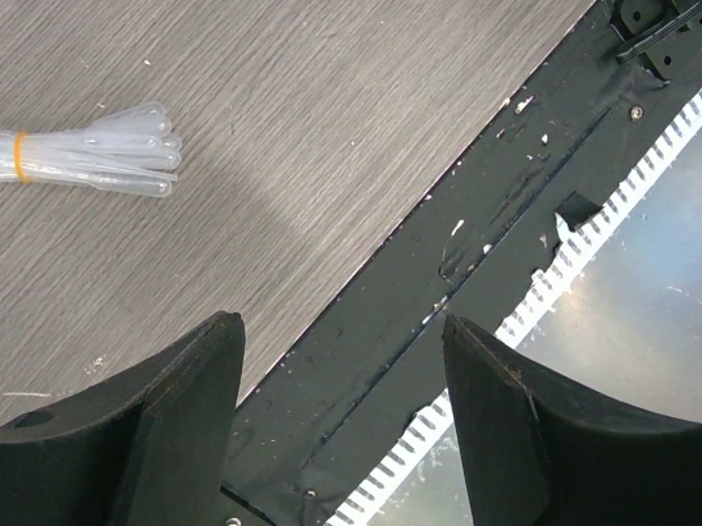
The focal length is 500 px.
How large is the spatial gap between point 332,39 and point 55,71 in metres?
0.153

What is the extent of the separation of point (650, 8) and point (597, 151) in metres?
0.102

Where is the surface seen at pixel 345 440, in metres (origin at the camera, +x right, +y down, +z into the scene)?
(-0.004, 0.120, 0.340)

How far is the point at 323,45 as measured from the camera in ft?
0.980

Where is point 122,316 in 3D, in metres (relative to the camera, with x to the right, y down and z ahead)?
(-0.134, 0.031, 0.293)

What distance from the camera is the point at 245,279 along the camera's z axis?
30.9 cm

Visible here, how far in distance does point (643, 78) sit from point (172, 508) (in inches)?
15.73

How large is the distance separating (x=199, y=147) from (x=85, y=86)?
66 mm

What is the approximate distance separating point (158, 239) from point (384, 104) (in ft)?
0.525

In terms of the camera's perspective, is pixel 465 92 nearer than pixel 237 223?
No

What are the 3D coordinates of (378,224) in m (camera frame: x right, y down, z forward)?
(0.018, -0.025, 0.325)

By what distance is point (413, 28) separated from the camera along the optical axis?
0.311 m

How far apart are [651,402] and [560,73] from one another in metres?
0.271

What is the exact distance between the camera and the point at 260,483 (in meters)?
0.329

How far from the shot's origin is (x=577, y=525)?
66mm

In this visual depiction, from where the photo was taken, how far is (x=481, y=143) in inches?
13.17

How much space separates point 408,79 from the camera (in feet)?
1.033

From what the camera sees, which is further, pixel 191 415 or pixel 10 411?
pixel 10 411

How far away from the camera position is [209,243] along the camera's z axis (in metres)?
0.300

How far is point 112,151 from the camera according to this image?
0.250 metres

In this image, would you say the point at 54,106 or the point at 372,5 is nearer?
the point at 54,106

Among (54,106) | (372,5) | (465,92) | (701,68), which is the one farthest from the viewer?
(701,68)

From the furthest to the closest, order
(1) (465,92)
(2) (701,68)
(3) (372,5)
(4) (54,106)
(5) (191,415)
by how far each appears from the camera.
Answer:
(2) (701,68) → (1) (465,92) → (3) (372,5) → (4) (54,106) → (5) (191,415)
